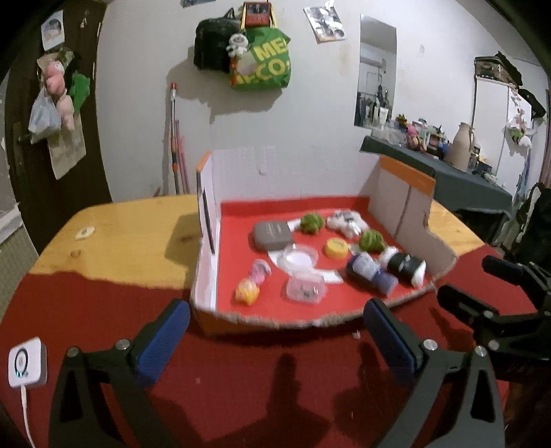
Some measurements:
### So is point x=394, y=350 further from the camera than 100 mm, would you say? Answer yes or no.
No.

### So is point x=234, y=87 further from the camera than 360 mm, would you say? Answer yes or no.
Yes.

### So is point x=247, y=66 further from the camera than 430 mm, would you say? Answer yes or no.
Yes.

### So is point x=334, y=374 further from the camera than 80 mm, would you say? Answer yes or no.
Yes.

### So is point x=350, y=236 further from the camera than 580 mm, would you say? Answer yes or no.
No.

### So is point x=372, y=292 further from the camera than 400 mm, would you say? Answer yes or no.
No.

